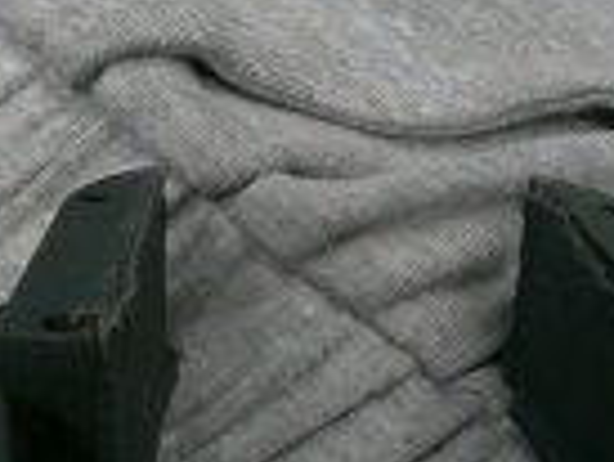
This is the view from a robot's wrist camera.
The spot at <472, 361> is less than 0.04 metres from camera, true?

no

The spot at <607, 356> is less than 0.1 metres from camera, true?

yes

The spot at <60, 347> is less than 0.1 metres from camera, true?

yes

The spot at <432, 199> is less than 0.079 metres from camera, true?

no

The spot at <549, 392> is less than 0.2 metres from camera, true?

yes

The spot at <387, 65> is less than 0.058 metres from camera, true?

no

